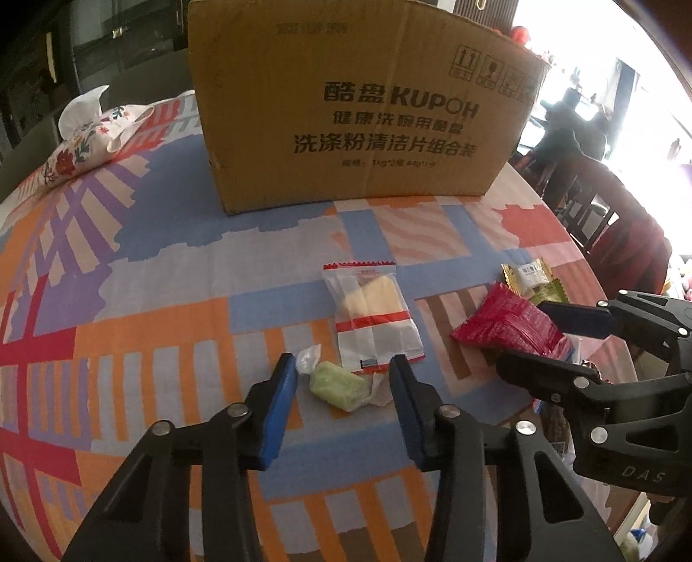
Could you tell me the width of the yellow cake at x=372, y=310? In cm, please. It measures about 3.8 cm.
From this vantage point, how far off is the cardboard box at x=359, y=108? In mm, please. Maybe 121 mm.
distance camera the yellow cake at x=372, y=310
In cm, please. Its depth is about 13.3 cm.
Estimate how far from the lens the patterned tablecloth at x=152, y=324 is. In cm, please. Its depth is about 12.5 cm.
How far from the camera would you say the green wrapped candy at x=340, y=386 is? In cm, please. 11.6 cm.
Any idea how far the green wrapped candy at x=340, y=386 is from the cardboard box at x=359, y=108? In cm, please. approx 14.5 cm
